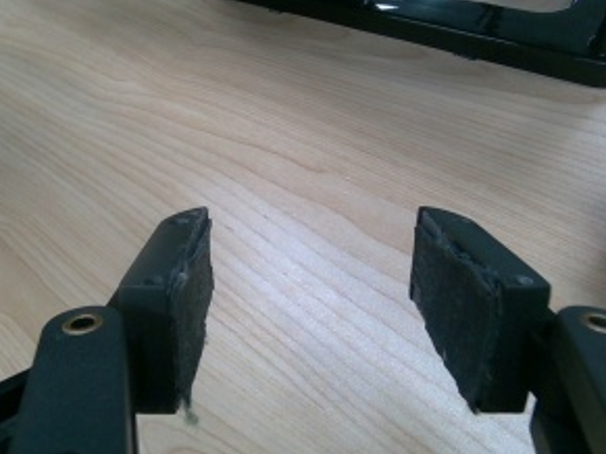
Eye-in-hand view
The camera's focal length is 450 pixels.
Q: Could you estimate how far the point at column 246, row 209 is from the camera in cm?
A: The camera is 21 centimeters from the point at column 246, row 209.
Q: How far do you reckon the point at column 409, row 82 is from the point at column 246, row 209 in cm?
A: approx 11 centimeters
Q: is the point at column 409, row 82 closer than 10 centimeters to the camera
A: Nope.
Q: Is the point at column 430, row 51 in front of the point at column 5, row 325, as seen from the camera?
A: Nope.
Q: Report the depth value at the point at column 263, row 209. Report lengths in cm.
A: It's roughly 21 centimeters from the lens.
